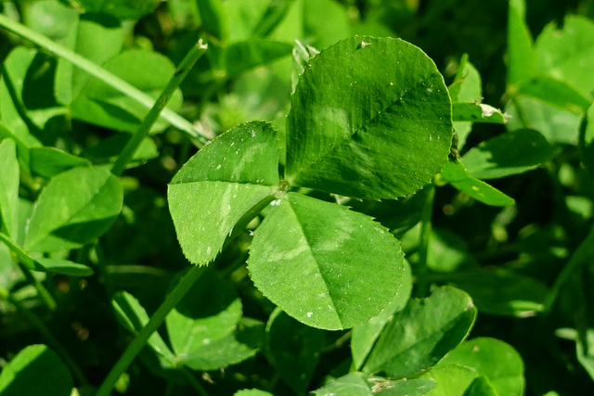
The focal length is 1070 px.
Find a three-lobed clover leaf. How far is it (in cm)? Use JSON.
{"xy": [327, 151], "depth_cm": 12.7}
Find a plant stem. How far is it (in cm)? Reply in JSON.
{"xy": [158, 107], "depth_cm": 13.5}
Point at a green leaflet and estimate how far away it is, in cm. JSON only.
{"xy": [368, 121], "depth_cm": 12.4}
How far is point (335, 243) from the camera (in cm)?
12.2
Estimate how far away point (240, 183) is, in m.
0.124
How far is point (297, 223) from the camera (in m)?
0.125
